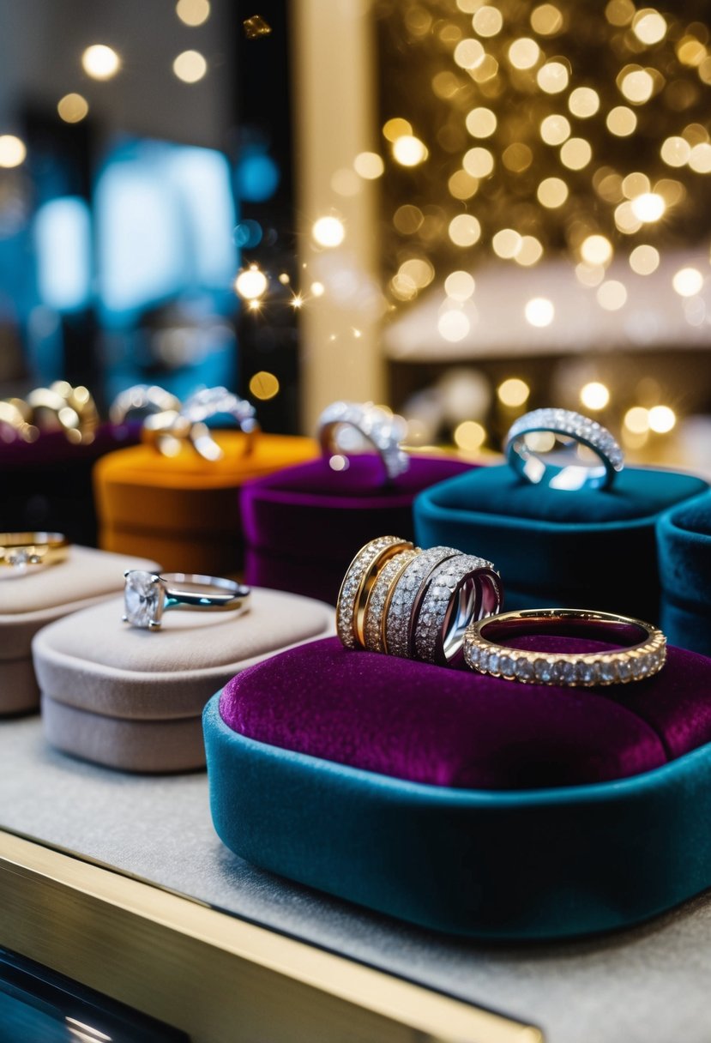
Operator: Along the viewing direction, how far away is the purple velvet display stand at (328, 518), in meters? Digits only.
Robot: 0.251
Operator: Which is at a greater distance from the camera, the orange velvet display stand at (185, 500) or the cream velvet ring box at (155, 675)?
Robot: orange velvet display stand
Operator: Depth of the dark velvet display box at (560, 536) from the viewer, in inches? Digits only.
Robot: 8.9
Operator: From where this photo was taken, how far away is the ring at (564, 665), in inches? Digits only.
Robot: 7.3
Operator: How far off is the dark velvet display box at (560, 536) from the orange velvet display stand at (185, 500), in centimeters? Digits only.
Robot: 8.1
